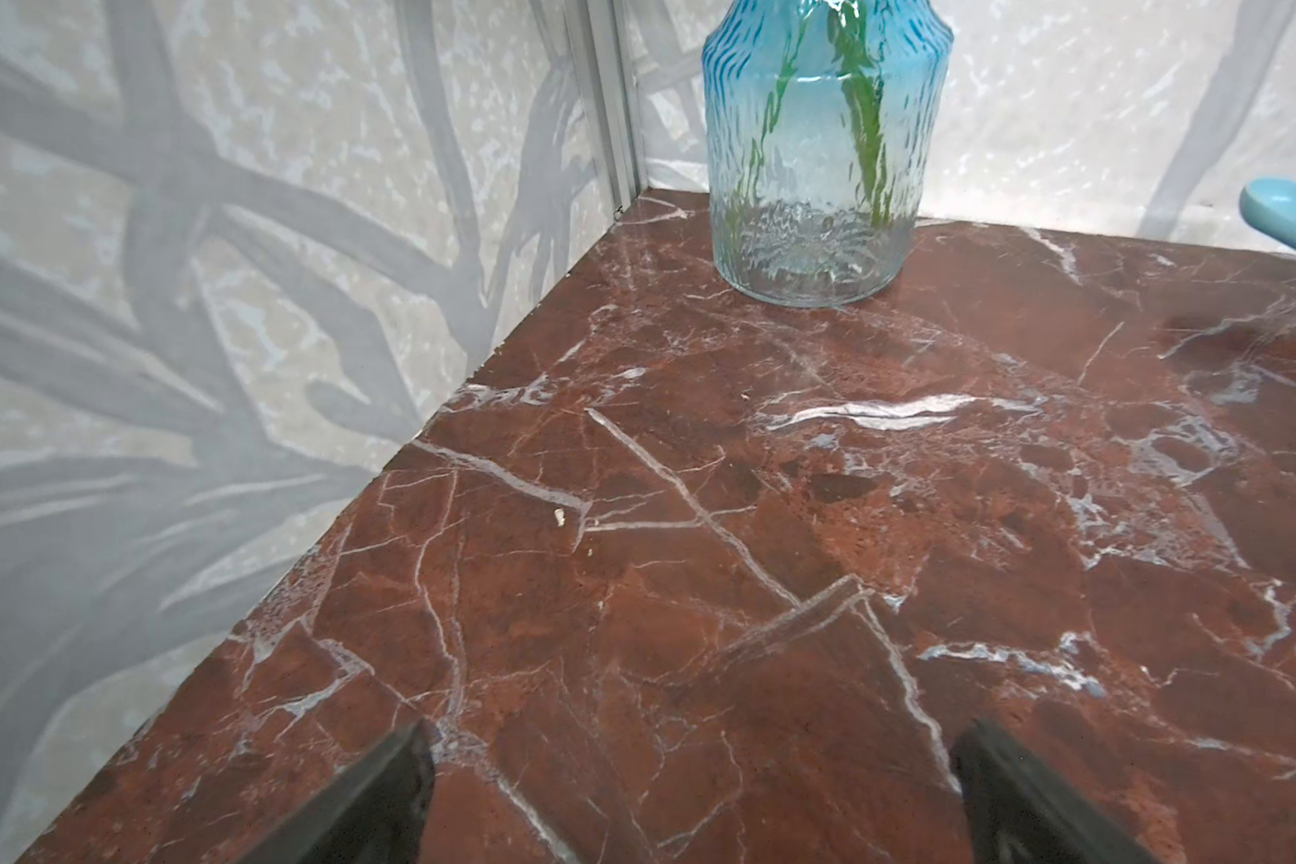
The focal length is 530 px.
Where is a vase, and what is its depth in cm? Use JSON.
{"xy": [825, 58], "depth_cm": 24.6}
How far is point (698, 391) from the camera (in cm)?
27.2
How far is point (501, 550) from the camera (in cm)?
22.0
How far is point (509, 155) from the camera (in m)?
0.356
